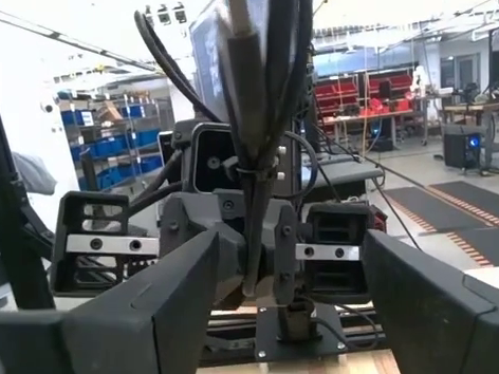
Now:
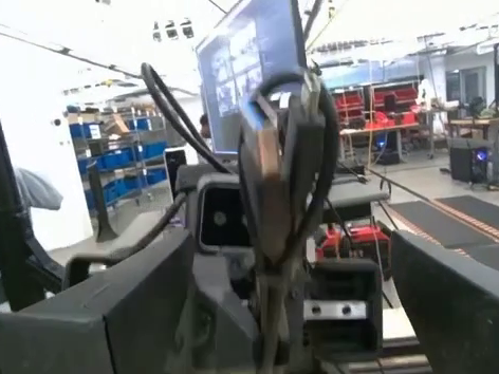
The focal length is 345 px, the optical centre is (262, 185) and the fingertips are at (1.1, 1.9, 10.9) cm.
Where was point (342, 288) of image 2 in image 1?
[335, 234]
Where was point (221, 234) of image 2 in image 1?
[215, 178]
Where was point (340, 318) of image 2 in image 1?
[334, 259]
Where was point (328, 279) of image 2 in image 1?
[321, 225]
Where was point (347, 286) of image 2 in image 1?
[340, 231]
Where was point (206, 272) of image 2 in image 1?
[198, 206]
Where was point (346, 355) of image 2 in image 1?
[339, 297]
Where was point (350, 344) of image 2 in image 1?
[343, 289]
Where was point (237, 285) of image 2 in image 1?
[229, 221]
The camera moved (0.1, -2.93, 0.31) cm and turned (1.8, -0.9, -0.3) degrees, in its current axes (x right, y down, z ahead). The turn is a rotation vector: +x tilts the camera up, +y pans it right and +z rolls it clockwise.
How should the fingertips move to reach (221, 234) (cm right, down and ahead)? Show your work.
Match in image 1: (215, 178)
Lens distortion: small
With the camera's turn undone = (215, 178) rotated by (-1.8, 0.9, 0.3) degrees = (221, 189)
Disparity in y = 189 - 234 = -45 px
Pixels from centre = 189 - 185 = 4 px
Depth = (focal length * move down - pixels from centre * move ahead) / disparity = (345 * (-2.93) - 4 * 0.31) / (-45) = (-1010.85 - 1.24) / (-45) = -1012.09 / (-45) = 22.5 cm
Right of the camera = (x - centre x) * depth / focal length = (221 - 262) * 22.5 / 345 = -2.7 cm
Down from the camera = (y - centre y) * depth / focal length = (234 - 185) * 22.5 / 345 = 3.2 cm
From the fingertips = (right, down, depth) - fingertips = (-2.7, 3.2, 22.5) - (1.1, 1.9, 10.9) = (-3.8, 1.3, 11.6) cm
Between the fingers? no
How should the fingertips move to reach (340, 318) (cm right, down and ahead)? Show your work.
Match in image 1: (334, 259)
Lens distortion: small
With the camera's turn undone = (334, 259) rotated by (-1.8, 0.9, 0.3) degrees = (340, 271)
Disparity in y = 271 - 318 = -47 px
Pixels from centre = 271 - 185 = 86 px
Depth = (focal length * move down - pixels from centre * move ahead) / disparity = (345 * (-2.93) - 86 * 0.31) / (-47) = (-1010.85 - 26.66) / (-47) = -1037.51 / (-47) = 22.1 cm
Right of the camera = (x - centre x) * depth / focal length = (340 - 262) * 22.1 / 345 = 5.0 cm
Down from the camera = (y - centre y) * depth / focal length = (318 - 185) * 22.1 / 345 = 8.5 cm
From the fingertips = (right, down, depth) - fingertips = (5.0, 8.5, 22.1) - (1.1, 1.9, 10.9) = (3.9, 6.6, 11.2) cm
Between the fingers? no
